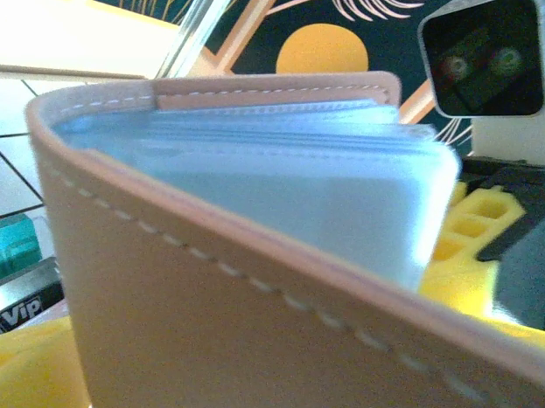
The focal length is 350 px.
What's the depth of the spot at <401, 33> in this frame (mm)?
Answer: 594 mm
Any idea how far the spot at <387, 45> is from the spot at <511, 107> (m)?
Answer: 0.554 m
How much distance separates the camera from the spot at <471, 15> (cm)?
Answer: 11.8 cm
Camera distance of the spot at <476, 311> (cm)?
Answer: 9.0 cm
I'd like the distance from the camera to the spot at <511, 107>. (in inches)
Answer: 4.9 in
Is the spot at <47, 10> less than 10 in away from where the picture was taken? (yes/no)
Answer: no
